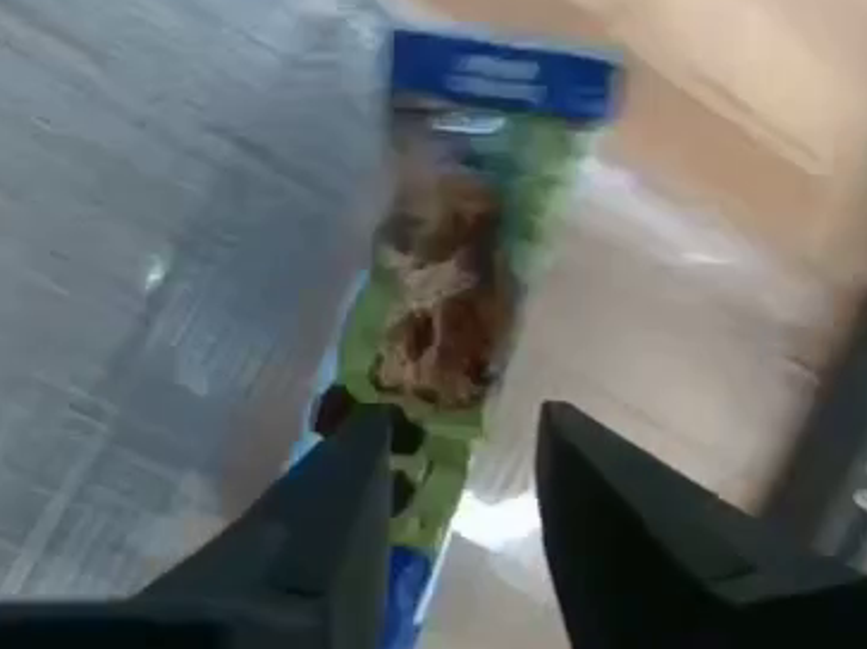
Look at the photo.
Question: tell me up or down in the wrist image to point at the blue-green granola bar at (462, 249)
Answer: up

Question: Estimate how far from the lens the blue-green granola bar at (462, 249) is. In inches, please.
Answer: 5.1in

